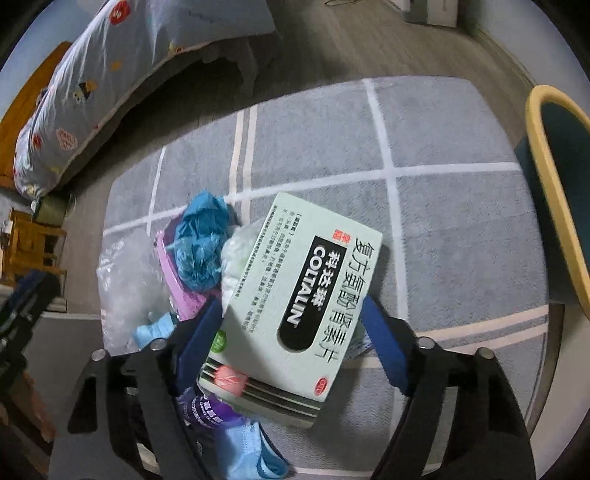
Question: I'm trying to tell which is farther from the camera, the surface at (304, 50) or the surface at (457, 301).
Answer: the surface at (304, 50)

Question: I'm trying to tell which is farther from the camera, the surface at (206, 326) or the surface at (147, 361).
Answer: the surface at (206, 326)

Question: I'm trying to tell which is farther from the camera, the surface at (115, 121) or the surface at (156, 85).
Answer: the surface at (115, 121)

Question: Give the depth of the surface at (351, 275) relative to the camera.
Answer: 12.2 centimetres

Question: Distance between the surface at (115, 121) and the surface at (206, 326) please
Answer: 95.3 centimetres

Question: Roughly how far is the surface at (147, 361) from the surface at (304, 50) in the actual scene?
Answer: 79.1 centimetres

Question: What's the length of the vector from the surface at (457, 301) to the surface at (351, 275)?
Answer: 8.1 centimetres

